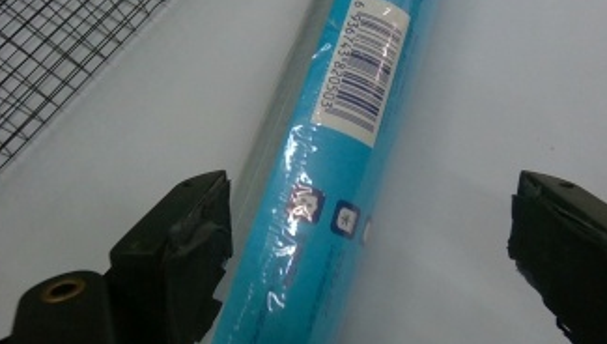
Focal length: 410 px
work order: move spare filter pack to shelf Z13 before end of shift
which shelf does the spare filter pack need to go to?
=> it needs to go to shelf Z13.
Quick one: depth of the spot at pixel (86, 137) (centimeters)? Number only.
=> 24.3
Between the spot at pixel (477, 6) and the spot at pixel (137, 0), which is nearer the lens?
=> spot at pixel (477, 6)
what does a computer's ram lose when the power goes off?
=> the data stored in it
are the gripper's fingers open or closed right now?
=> open, spread apart
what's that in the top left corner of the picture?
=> it's a black wire mesh or grid.
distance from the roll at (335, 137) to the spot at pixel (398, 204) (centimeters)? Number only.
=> 6.1
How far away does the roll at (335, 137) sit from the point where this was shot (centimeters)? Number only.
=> 14.2
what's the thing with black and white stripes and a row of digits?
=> a barcode label
